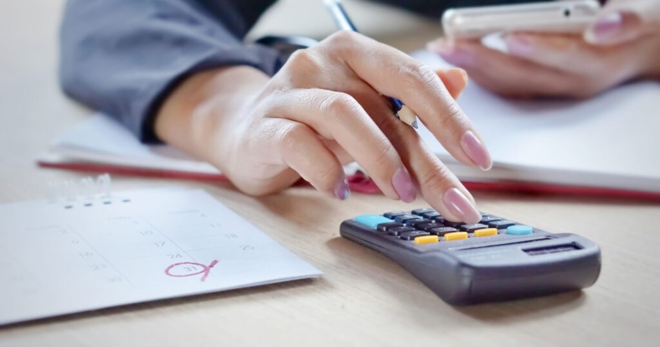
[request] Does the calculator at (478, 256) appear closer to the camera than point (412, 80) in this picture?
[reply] Yes
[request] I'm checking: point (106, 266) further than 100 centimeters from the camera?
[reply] No
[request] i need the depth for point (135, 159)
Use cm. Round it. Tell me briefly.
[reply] The distance between the lens and point (135, 159) is 66 centimeters.
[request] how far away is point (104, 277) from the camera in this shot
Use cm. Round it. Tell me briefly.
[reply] The range from the camera to point (104, 277) is 49 centimeters.
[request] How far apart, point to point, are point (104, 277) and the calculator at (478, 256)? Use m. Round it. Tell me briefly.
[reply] The straight-line distance between point (104, 277) and the calculator at (478, 256) is 0.16 meters.
